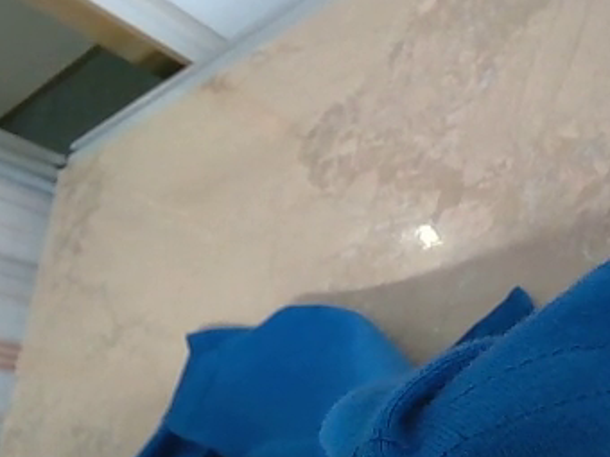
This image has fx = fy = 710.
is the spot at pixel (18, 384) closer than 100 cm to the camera Yep.
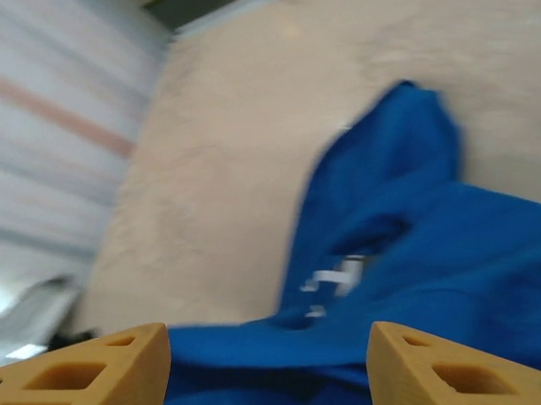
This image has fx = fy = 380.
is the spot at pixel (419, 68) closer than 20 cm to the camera Nope.
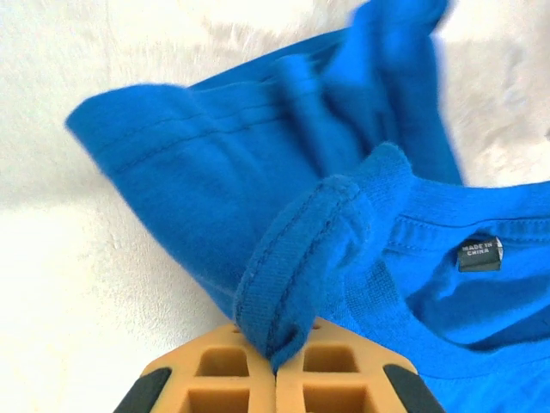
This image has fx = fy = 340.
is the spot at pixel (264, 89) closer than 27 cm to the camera Yep.
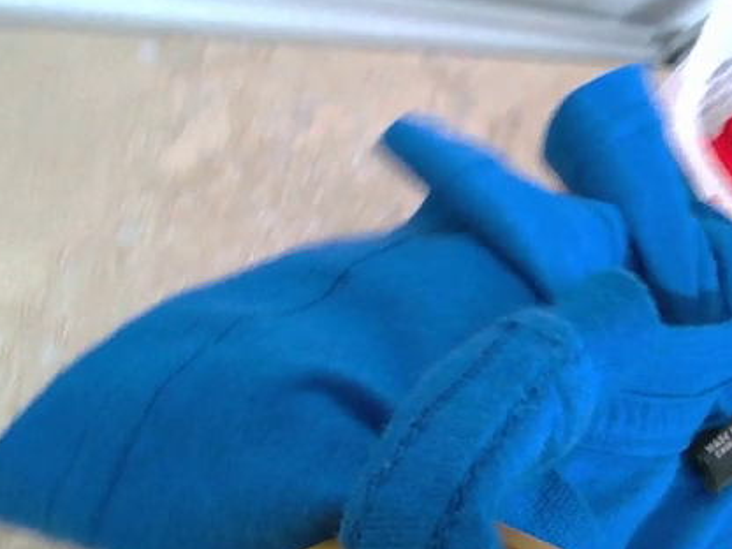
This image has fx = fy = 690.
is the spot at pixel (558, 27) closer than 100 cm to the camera Yep.
